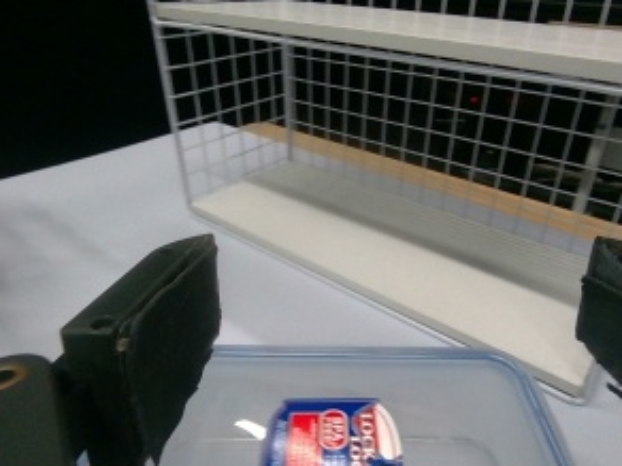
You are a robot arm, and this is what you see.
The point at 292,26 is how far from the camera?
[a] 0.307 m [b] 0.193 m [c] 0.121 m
a
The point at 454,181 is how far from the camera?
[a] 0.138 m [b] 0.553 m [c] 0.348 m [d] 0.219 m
b
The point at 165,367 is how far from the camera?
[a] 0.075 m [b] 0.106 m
a
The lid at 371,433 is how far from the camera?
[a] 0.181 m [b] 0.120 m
a
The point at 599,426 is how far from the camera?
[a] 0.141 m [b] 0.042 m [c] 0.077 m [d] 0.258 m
d
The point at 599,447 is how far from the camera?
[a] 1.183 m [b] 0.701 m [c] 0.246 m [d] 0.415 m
c
